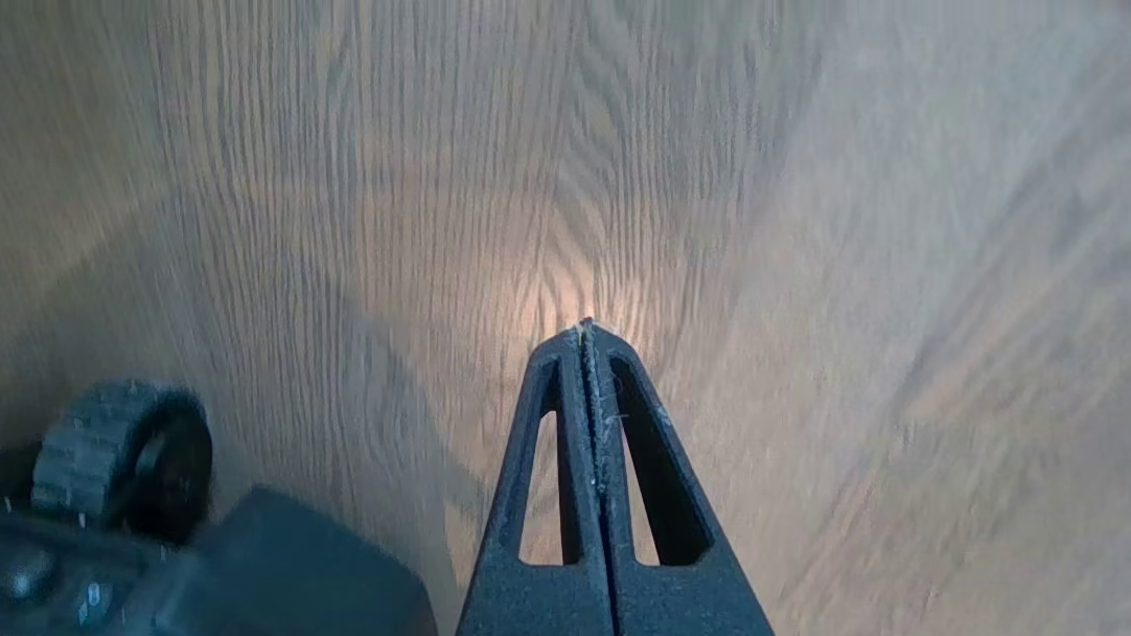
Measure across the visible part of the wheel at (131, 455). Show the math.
Actual size ≈ 12.1 cm
Opposite edges: (43, 437), (210, 472)
Size in pixels = √((210 - 43)² + (472 - 437)²) = 171 px
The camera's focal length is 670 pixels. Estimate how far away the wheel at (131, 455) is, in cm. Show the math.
Distance = focal length × actual size / size in pixels = 670 × 12.1 / 171 = 47.4 cm
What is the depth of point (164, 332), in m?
0.516
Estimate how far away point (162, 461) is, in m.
0.481
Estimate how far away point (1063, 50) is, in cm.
32.3
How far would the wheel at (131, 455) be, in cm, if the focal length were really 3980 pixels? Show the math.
Distance = focal length × actual size / size in pixels = 3980 × 12.1 / 171 = 281.6 cm
